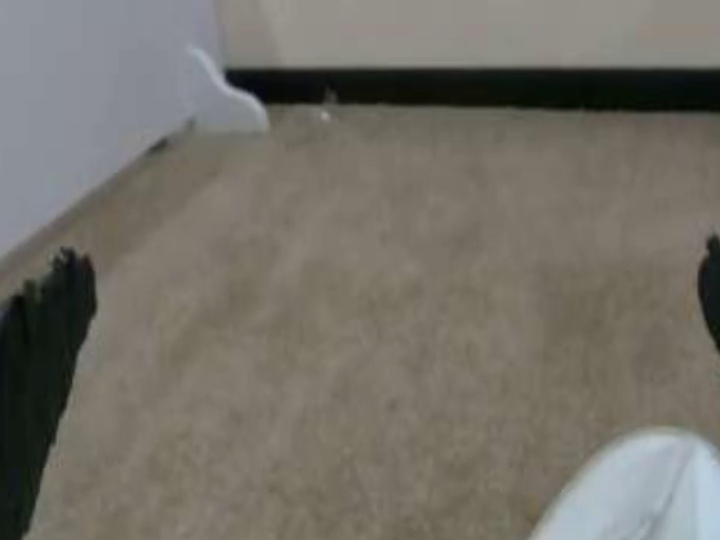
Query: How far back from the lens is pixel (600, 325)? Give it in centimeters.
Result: about 71.0cm
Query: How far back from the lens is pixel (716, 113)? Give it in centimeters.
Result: about 106.6cm
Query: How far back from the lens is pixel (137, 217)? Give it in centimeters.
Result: about 101.8cm
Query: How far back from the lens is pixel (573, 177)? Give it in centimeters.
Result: about 96.6cm
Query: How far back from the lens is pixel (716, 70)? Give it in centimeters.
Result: about 105.2cm
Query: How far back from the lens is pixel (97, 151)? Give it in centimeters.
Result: about 106.2cm
